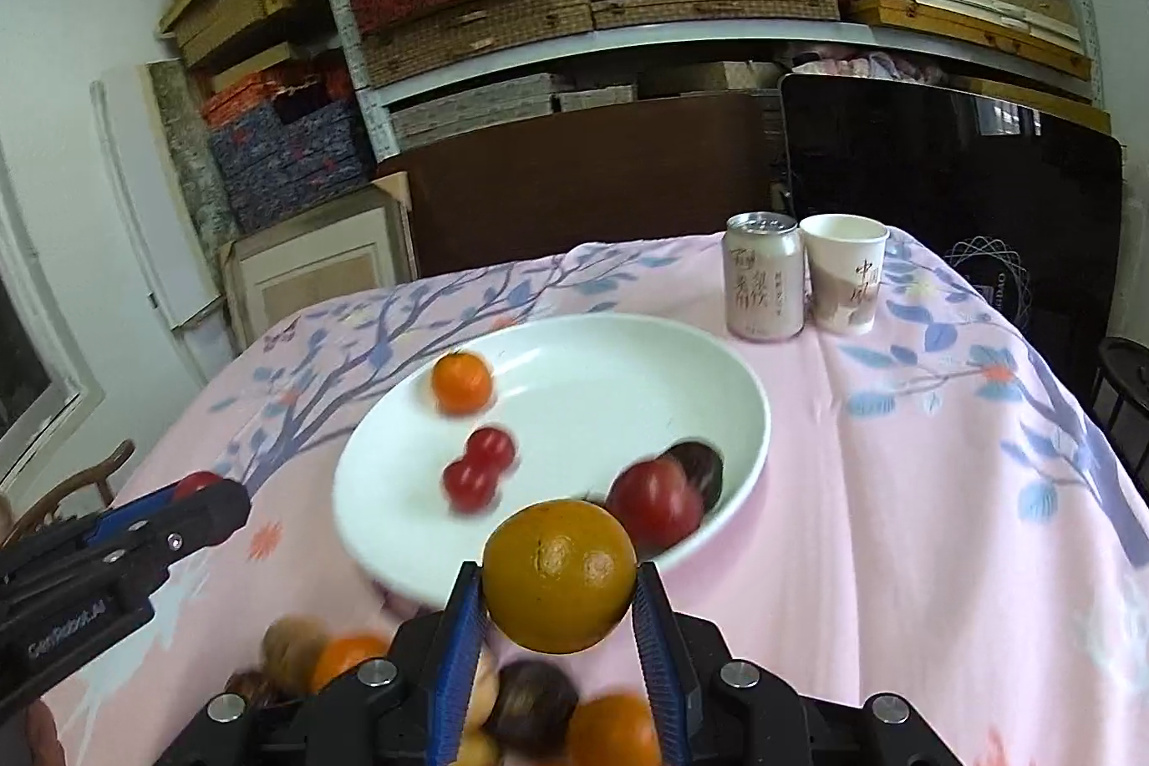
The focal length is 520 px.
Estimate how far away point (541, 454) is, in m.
0.320
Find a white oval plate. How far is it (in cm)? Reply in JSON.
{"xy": [592, 392], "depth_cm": 36.0}
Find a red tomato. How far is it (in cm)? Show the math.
Position in the image: (652, 497)
Endpoints: (629, 467), (682, 539)
Size in pixels = √((682 − 629)² + (539 − 467)²) = 89 px
Real size ≈ 3.8 cm
Distance from the camera = focal length × real size / size in pixels = 520 × 3.8 / 89 = 22.2 cm
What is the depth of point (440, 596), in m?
0.211
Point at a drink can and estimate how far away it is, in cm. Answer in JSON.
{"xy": [764, 248], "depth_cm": 32.8}
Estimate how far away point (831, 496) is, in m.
0.249
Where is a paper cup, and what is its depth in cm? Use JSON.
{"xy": [842, 245], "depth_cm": 31.0}
